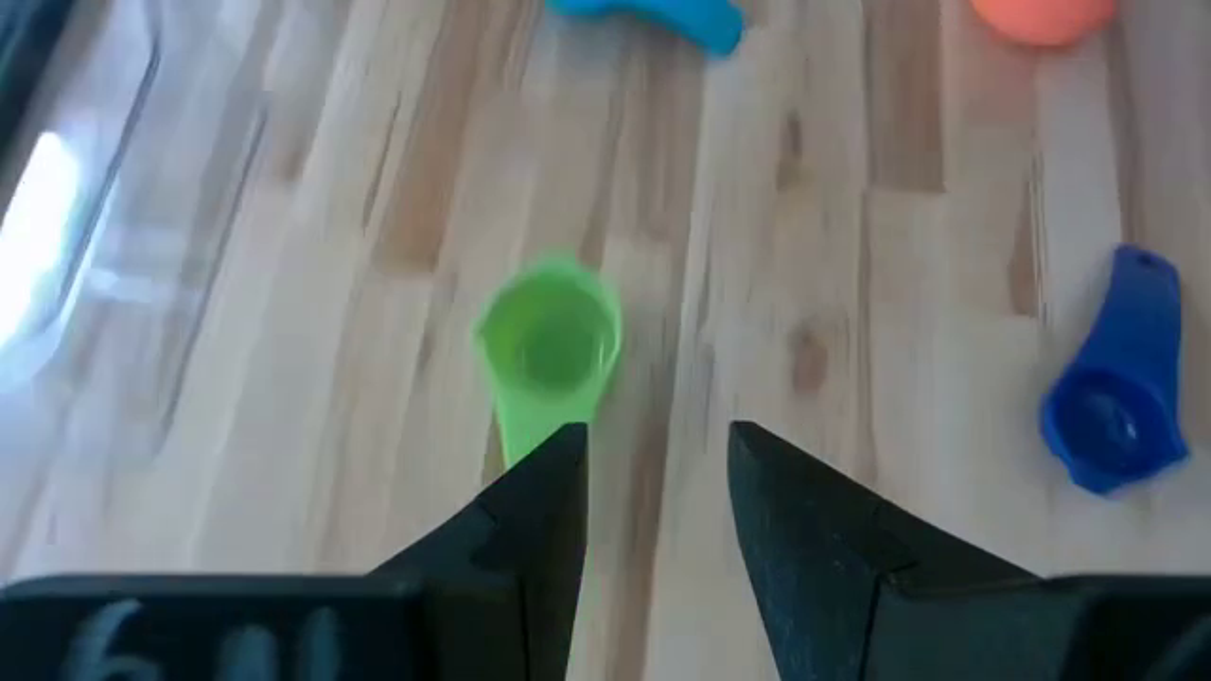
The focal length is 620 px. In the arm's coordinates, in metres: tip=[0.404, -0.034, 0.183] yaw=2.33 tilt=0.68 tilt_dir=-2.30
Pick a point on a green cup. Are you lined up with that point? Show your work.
Green cup: at (551, 341)
Going straight down, the gripper lands at: (659, 514)
Error right in the image ≈ -0.052 m
Error up in the image ≈ 0.086 m
Image right, in the arm's axes = (cos(yaw), sin(yaw)) = (cos(2.33), sin(2.33)) = (-0.688, 0.725)
Image up, in the arm's axes = (-sin(yaw), cos(yaw)) = (-0.725, -0.688)
Move = error right × image right + error up × image up = -0.052 × (-0.688, 0.725) + 0.086 × (-0.725, -0.688) = (-0.027, -0.097) m
Target = tip + move = (0.404, -0.034) + (-0.027, -0.097) = (0.377, -0.131) m
Length of the move = √((-0.027)² + (-0.097)²) = 0.101 m
Lined up (within 0.02 m)? 0.101 ≥ 0.02, so no
